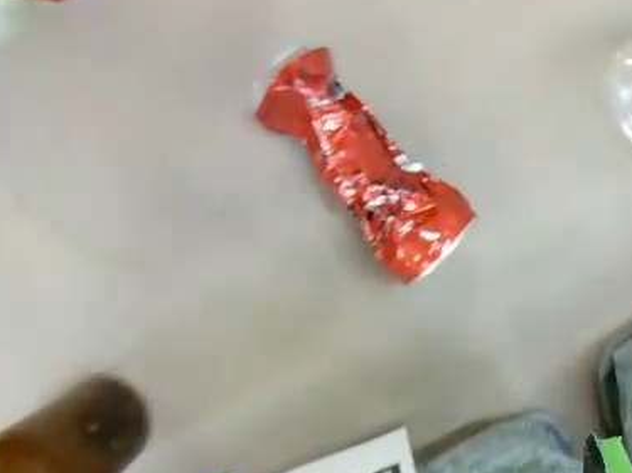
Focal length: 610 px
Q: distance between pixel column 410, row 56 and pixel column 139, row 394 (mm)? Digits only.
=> 245
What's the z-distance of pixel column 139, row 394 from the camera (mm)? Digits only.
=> 339
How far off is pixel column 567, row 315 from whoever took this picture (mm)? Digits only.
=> 317
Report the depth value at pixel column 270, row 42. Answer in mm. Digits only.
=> 333
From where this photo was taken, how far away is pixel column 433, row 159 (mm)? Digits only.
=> 325
